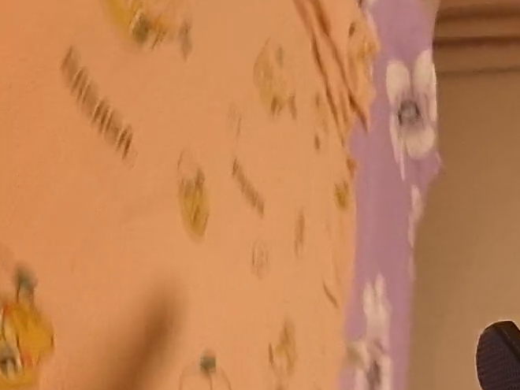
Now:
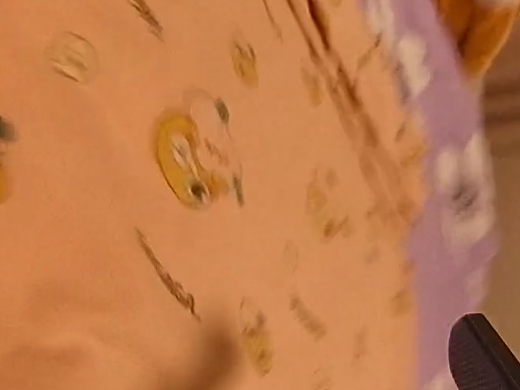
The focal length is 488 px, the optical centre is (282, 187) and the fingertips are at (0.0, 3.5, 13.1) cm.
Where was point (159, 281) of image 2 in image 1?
[91, 112]
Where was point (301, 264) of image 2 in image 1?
[244, 131]
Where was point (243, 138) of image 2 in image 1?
out of view
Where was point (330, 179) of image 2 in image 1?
[280, 55]
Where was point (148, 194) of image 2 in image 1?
[89, 20]
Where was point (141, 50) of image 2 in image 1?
out of view
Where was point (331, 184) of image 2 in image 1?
[280, 60]
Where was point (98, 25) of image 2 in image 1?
out of view
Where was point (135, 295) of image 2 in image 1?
[61, 121]
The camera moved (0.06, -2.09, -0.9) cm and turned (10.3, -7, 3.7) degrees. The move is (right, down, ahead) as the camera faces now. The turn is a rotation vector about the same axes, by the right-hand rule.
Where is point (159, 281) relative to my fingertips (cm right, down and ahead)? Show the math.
In image 1: (91, 112)
Lens distortion: too large to triangulate
Depth by eye ≈ 13.0 cm
Right of the camera ≈ -3.4 cm
Down from the camera ≈ 2.6 cm
Offset = (right, down, depth) - fingertips = (-3.4, 2.6, 13.0) - (0.0, 3.5, 13.1) = (-3.4, -0.9, -0.1) cm
If I closed now, would that point be between the fingertips? maybe
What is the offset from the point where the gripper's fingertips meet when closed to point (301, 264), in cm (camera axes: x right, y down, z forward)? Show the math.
In image 1: (244, 131)
Lens distortion: small
Corrected for the turn = (244, 131) rotated by (-10.3, 7, -3.7) degrees = (303, 220)
Parallax in y = 220 - 264 = -44 px
Pixels from centre = 220 - 187 = 33 px
Depth = (focal length × move down - pixels from centre × move ahead) / parallax = (488 × (-2.09) - 33 × (-0.9)) / (-44) = (-1019.92 - (-29.7)) / (-44) = -990.22 / (-44) = 22.5 cm
Right of the camera = (x - centre x) × depth / focal length = (301 - 282) × 22.5 / 488 = 0.9 cm
Down from the camera = (y - centre y) × depth / focal length = (264 - 187) × 22.5 / 488 = 3.6 cm
Offset = (right, down, depth) - fingertips = (0.9, 3.6, 22.5) - (0.0, 3.5, 13.1) = (0.9, 0.1, 9.4) cm
If I closed now, would that point be between the fingertips? no
